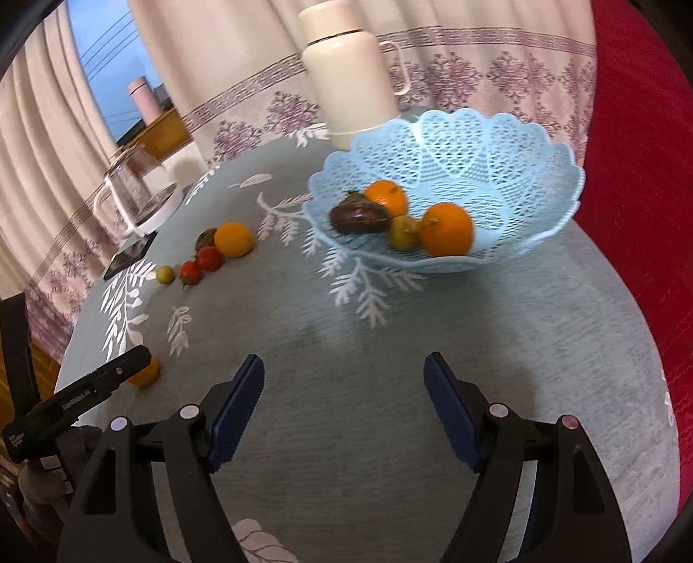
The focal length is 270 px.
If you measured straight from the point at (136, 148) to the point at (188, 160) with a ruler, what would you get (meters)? 0.23 m
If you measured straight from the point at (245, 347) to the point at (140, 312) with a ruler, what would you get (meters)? 0.21 m
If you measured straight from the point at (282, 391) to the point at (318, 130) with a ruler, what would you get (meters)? 0.50 m
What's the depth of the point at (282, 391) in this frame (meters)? 0.15 m
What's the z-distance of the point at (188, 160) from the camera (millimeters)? 612 mm
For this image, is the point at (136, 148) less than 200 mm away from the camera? No
